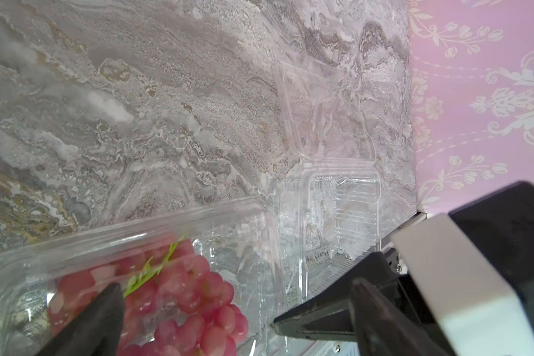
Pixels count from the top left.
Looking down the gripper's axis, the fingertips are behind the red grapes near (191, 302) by 2.2 in.
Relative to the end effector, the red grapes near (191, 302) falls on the left.
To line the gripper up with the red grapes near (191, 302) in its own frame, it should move 1.3 in to the left and 3.5 in down.
